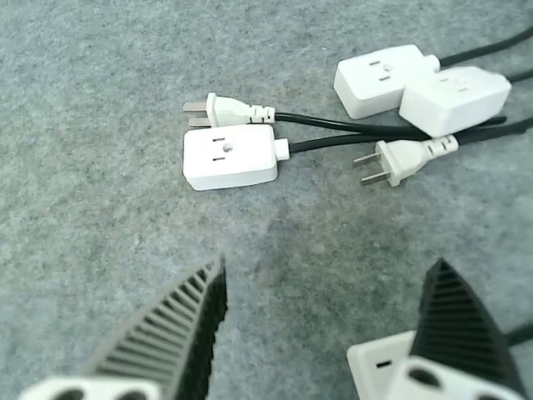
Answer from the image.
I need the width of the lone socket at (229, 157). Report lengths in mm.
roughly 32 mm
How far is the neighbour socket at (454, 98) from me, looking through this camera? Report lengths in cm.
roughly 18 cm
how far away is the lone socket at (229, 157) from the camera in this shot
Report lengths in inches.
roughly 8 in
